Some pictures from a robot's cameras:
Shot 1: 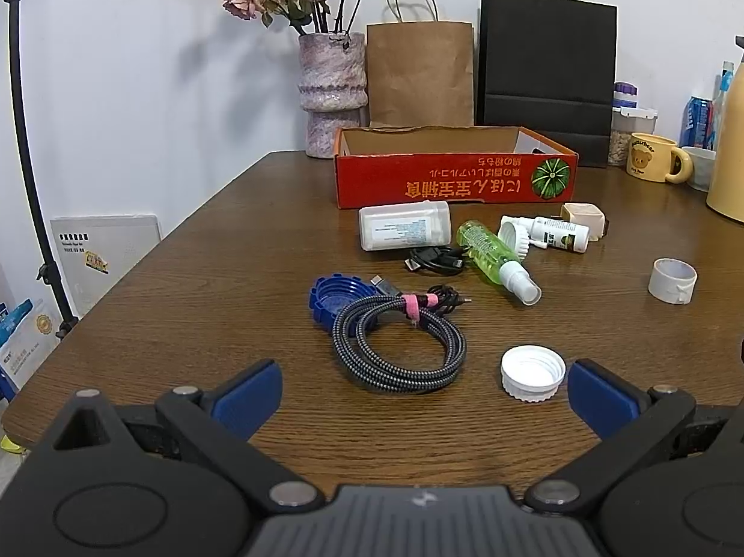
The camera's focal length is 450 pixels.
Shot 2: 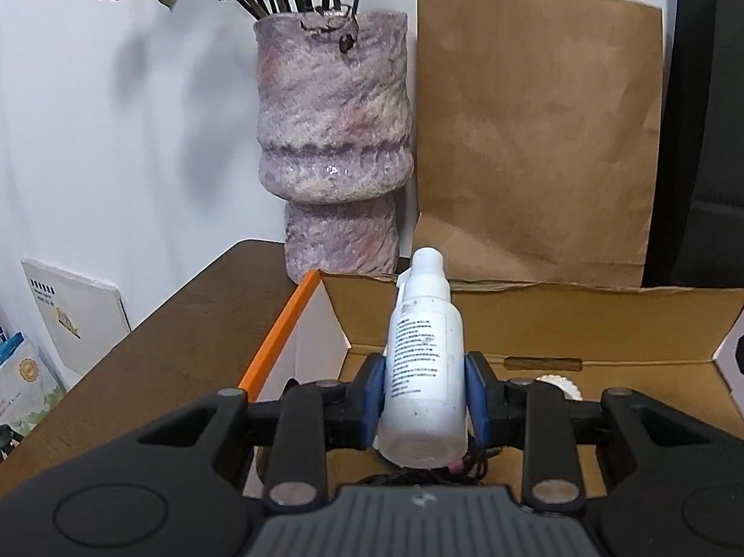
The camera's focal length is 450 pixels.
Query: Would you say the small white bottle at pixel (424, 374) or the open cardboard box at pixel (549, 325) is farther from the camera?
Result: the open cardboard box
